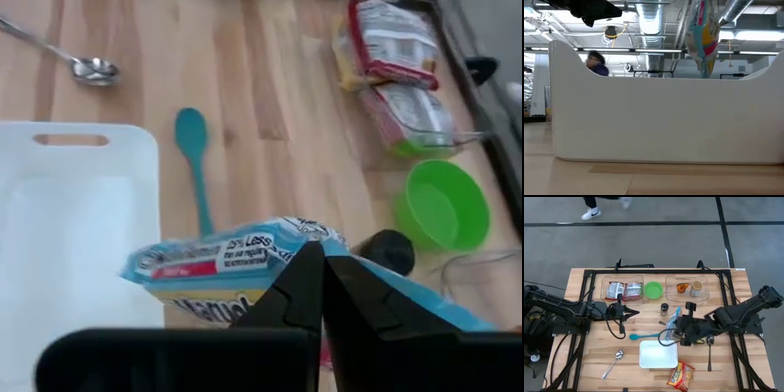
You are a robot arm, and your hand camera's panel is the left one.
depth of the blue-and-white snack bag located at (235, 267)
13.2 centimetres
how far is the spot at (17, 81) from the blue-and-white snack bag located at (235, 267) in real life
39.0 centimetres
From the camera's point of view, is the spot at (26, 318) or the spot at (450, 151) farther away?
the spot at (450, 151)
Depth to the spot at (302, 312), please.
6.3 centimetres
